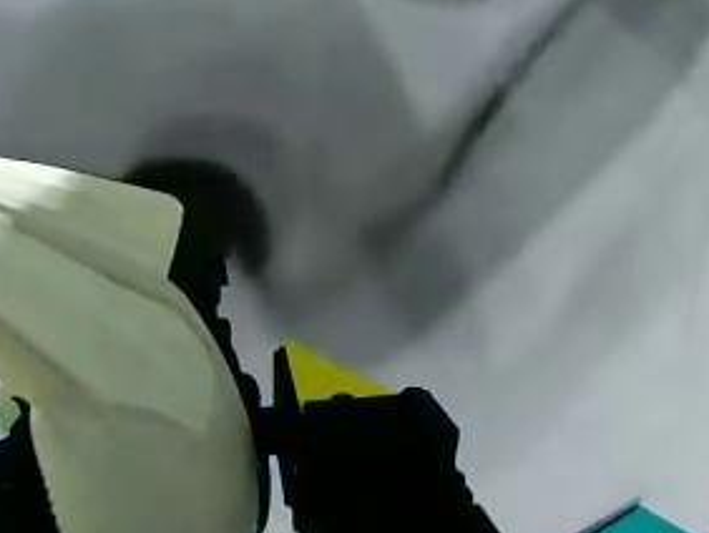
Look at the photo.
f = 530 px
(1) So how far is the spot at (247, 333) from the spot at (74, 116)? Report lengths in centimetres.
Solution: 11.8 centimetres or so.
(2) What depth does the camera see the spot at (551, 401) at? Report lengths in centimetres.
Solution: It's about 32.5 centimetres away.
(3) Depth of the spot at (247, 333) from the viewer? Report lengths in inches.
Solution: The depth is 9.1 inches.
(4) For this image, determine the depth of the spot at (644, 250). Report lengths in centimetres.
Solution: The camera is 34.0 centimetres from the spot at (644, 250).
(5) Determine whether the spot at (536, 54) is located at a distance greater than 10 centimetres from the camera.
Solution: Yes
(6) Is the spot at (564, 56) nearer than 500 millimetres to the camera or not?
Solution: Yes
